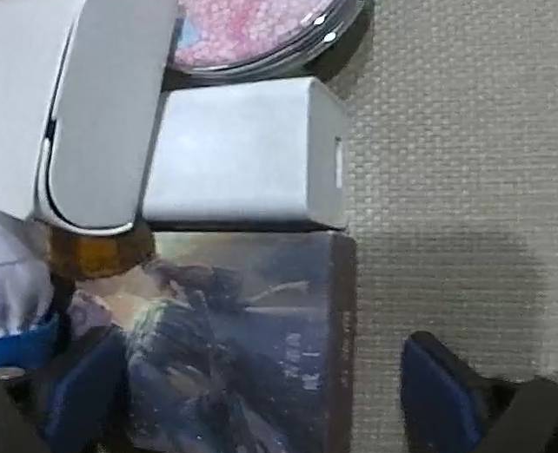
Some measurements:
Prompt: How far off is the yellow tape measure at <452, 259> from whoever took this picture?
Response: There isn't a yellow tape measure in this view.

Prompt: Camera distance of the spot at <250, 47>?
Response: Approximately 13.9 centimetres

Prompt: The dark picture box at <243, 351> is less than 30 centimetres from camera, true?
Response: Yes

